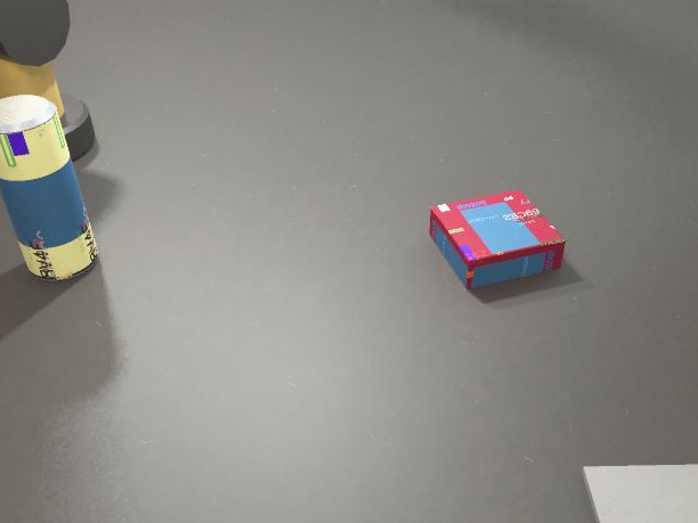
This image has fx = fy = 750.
What's the distance from my viewpoint to the surface at 494,174? 68.9 cm from the camera.
The surface at 370,456 — depth? About 44.2 cm.
The can at 38,185 and the surface at 164,86: which one is nearer to the camera? The nearer one is the can at 38,185.
which is nearer, the surface at 460,89 or the box at 495,238 The box at 495,238.
Judging from the image, how far is the surface at 38,7 from the can at 38,185? 21.4 cm or so.
